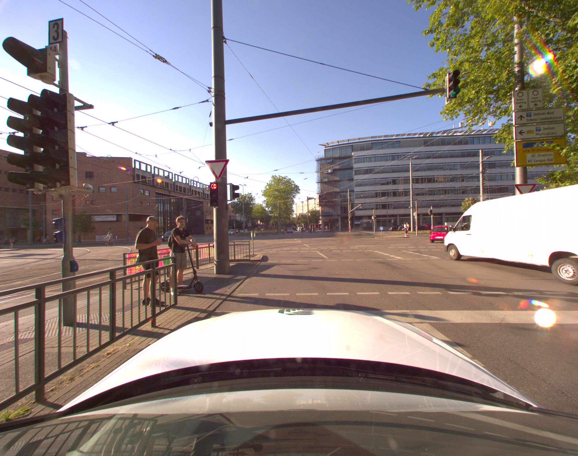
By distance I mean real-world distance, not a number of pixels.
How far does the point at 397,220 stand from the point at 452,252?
175 feet

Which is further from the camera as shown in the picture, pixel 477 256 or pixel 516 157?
pixel 516 157

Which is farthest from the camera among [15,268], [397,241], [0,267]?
[397,241]

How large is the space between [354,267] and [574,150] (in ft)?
33.9

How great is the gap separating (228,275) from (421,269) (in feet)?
22.2

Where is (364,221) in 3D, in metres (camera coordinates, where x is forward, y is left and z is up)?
(61.69, -20.26, 1.42)

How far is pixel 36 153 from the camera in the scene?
3.31 meters

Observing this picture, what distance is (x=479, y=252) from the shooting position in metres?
8.28

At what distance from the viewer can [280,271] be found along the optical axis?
305 inches

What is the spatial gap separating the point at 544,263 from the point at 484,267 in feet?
5.68

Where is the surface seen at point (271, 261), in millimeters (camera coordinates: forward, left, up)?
(10288, 1040, -1609)

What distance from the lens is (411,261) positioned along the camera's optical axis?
9280mm

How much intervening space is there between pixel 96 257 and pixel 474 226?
71.2 ft

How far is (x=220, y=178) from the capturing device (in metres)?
7.52

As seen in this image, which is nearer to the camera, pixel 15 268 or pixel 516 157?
pixel 516 157

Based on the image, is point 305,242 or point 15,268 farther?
point 305,242

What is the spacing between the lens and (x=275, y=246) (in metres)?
18.8

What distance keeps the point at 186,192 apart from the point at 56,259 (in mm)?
65066

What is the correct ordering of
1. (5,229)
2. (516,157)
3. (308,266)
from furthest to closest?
(5,229) → (516,157) → (308,266)

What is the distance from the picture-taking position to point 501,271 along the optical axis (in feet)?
23.5

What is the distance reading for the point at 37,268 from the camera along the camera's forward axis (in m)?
10.4

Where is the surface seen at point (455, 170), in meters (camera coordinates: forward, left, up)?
(57.21, -43.06, 14.59)

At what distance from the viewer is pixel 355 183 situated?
60.2 metres
